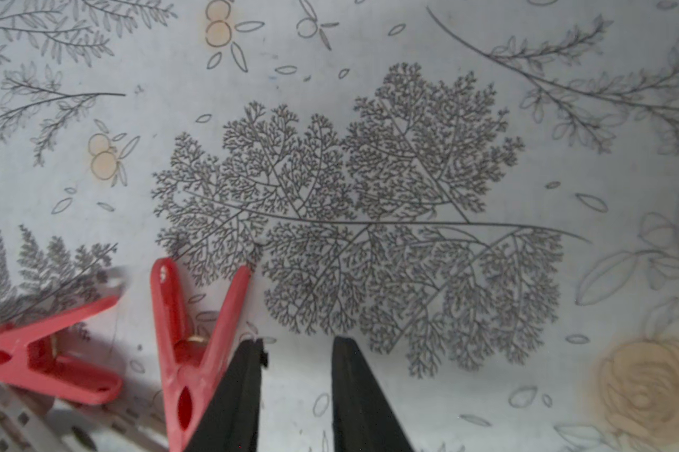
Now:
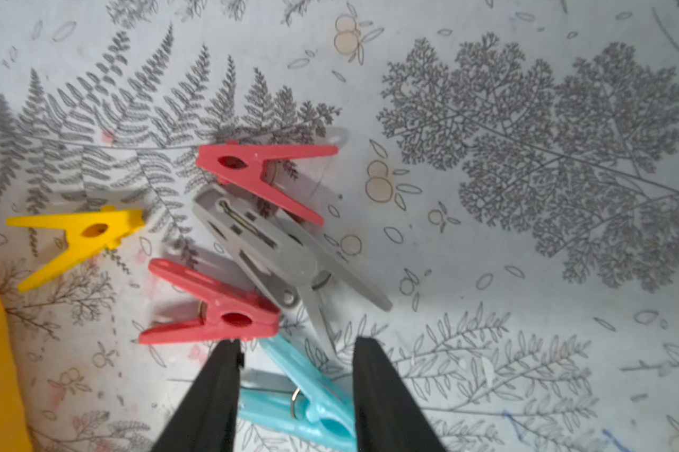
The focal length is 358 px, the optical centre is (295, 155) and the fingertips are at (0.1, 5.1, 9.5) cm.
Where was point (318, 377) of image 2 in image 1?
out of view
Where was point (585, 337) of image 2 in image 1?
[456, 443]
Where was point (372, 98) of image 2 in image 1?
[145, 220]
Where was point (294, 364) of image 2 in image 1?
out of view
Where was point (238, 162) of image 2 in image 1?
[3, 355]
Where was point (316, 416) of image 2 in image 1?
out of view
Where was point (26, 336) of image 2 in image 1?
out of view
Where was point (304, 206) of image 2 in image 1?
[99, 376]
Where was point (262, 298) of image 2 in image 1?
out of view
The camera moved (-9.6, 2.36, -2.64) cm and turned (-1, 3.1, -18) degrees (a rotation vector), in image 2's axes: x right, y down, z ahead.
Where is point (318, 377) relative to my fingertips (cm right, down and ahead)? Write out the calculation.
Same point in image 1: out of view, so can't triangulate
Estimated depth: about 13.7 cm
Right of the camera: about 0.9 cm
Down from the camera: about 8.0 cm
From the fingertips = (right, down, depth) - fingertips = (0.9, 8.0, 13.7) - (0.1, 5.1, 9.5) = (0.8, 2.9, 4.2) cm
Would closing now pinch that exact spot? no
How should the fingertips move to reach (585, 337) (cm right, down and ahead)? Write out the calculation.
Same point in image 1: (456, 443)
Lens distortion: small
Corrected for the turn = (456, 443) rotated by (1, -3.1, 18) degrees = (339, 460)
Disparity in x = 339 - 585 = -246 px
Pixels from centre = 339 - 295 = 44 px
Depth = (focal length * move right - pixels from centre * move ahead) / disparity = (358 * (-9.6) - 44 * (-2.64)) / (-246) = (-3436.8 - (-116.16)) / (-246) = -3320.64 / (-246) = 13.5 cm
Right of the camera: about 11.0 cm
Down from the camera: about 6.5 cm
From the fingertips = (right, down, depth) - fingertips = (11.0, 6.5, 13.5) - (0.1, 5.1, 9.5) = (10.9, 1.4, 4.0) cm
Would closing now pinch that exact spot? no
